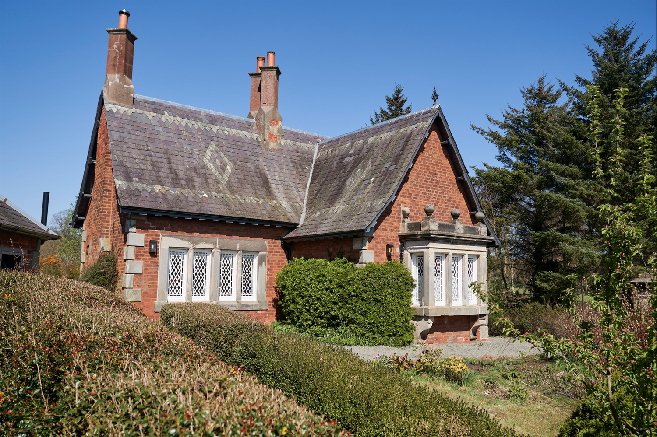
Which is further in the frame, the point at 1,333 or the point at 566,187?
the point at 566,187

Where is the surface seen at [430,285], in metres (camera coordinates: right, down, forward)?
(2.88, 1.89, 13.59)

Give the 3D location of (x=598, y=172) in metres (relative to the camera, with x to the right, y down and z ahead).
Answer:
(2.81, -0.48, 5.02)

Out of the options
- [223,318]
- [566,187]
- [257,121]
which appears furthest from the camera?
[566,187]

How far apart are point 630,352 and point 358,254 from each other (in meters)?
9.55

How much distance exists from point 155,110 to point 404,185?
8.76 metres

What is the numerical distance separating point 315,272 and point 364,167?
4308 millimetres

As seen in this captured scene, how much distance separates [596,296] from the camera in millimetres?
4852

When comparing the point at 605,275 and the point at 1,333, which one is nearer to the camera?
the point at 605,275

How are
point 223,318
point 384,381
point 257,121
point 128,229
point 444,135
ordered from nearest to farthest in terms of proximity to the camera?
1. point 384,381
2. point 223,318
3. point 128,229
4. point 444,135
5. point 257,121

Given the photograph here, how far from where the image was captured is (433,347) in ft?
42.4

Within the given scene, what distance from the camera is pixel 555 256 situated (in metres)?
28.0

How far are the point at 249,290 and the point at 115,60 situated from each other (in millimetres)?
8760

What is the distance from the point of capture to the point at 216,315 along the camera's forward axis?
31.6ft

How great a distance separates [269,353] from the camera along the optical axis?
7250mm

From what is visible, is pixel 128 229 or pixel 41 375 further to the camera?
pixel 128 229

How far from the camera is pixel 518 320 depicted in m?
17.6

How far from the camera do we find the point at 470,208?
55.1ft

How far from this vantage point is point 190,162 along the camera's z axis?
1559cm

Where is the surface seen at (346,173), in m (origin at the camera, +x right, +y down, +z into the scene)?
(0.63, -1.54, 16.55)

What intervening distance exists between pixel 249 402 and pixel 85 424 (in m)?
1.55

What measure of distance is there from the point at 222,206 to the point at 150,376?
35.8 ft

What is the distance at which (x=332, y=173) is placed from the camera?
17359 mm
